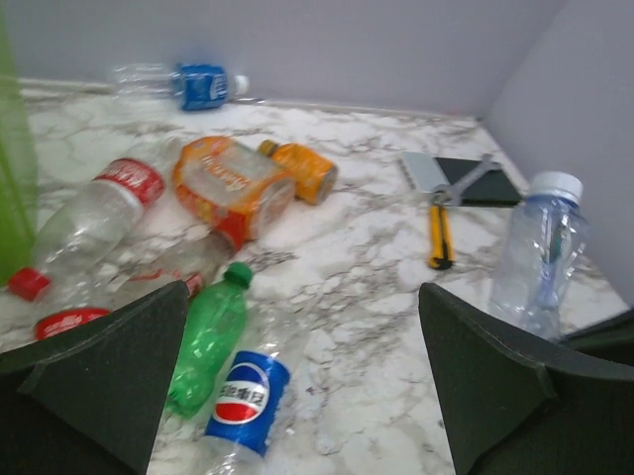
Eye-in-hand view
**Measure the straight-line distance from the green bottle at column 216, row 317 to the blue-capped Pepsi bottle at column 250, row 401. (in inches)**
They're about 3.3 in apart.

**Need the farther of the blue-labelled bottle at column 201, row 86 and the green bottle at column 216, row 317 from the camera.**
The more distant is the blue-labelled bottle.

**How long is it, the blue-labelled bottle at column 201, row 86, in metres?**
About 0.205 m.

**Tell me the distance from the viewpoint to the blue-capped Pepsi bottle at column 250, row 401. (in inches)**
Approximately 12.8 in.

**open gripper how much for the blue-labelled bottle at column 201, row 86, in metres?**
Best guess: 0.059 m.

